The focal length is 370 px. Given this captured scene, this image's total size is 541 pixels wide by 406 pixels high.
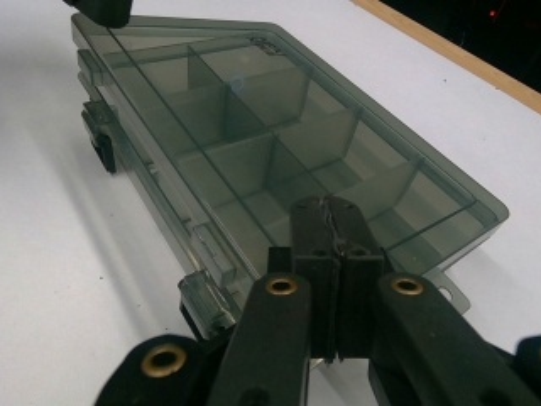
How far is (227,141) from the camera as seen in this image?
23.5 cm

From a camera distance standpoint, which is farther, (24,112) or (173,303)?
(24,112)

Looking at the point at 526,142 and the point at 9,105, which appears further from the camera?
the point at 526,142

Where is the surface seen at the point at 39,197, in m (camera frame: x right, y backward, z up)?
(-0.118, -0.193, 0.003)

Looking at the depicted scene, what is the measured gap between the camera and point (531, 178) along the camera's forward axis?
0.26m

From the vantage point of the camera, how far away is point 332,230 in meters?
0.09

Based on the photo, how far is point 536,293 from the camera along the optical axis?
0.20 meters

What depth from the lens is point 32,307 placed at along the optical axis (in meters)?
0.16

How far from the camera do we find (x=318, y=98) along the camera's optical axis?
244mm

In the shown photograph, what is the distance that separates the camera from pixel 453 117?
304 millimetres

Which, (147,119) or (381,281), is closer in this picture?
(381,281)

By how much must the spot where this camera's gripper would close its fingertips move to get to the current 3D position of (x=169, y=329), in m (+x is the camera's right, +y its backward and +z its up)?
(-0.057, -0.045, -0.047)

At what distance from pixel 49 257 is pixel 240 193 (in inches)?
3.69

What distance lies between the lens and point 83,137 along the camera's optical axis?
0.743 ft

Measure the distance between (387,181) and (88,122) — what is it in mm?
155

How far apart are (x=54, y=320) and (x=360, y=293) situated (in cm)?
13.4

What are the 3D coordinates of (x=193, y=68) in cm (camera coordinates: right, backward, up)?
(-4.7, -23.0, 8.3)

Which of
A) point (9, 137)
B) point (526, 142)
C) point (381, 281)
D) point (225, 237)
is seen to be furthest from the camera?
point (526, 142)

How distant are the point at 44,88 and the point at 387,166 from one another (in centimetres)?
23.0

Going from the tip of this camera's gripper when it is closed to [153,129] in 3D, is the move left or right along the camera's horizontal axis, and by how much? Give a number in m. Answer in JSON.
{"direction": "left", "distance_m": 0.064}

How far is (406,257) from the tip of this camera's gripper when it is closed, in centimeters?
4.2

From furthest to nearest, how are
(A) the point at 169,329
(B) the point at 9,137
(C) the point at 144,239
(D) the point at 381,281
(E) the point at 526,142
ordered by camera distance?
(E) the point at 526,142
(B) the point at 9,137
(C) the point at 144,239
(A) the point at 169,329
(D) the point at 381,281

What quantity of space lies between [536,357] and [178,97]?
0.19m

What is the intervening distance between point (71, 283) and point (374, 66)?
1.002 feet

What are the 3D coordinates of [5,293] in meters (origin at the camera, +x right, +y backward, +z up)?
(-0.110, -0.158, -0.038)

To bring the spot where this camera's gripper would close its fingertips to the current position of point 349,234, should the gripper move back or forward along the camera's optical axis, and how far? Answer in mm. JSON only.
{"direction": "back", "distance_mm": 25}

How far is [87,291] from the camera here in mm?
163
